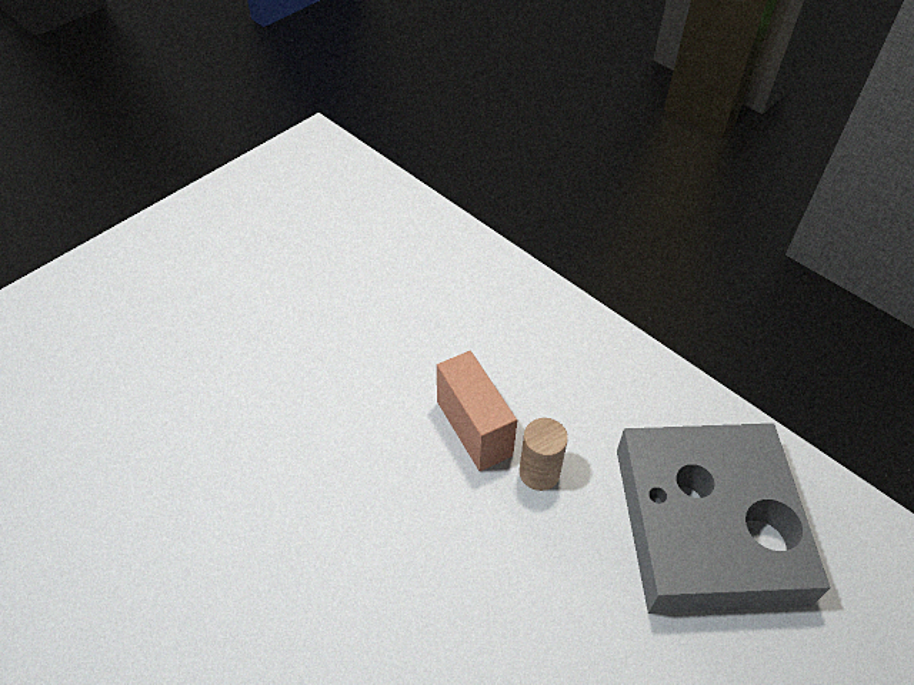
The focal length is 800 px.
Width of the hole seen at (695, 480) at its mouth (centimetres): 3.5 centimetres
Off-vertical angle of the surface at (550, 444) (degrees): 90°
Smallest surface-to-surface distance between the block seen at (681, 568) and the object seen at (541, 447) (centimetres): 6.0 centimetres
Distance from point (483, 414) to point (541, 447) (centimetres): 6.4 centimetres
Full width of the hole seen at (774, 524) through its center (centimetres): 5.0 centimetres
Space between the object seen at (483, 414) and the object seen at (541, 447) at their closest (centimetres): 1.1 centimetres
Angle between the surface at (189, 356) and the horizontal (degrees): 0°
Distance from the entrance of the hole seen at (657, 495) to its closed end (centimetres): 1.8 centimetres
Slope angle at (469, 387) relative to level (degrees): 0°
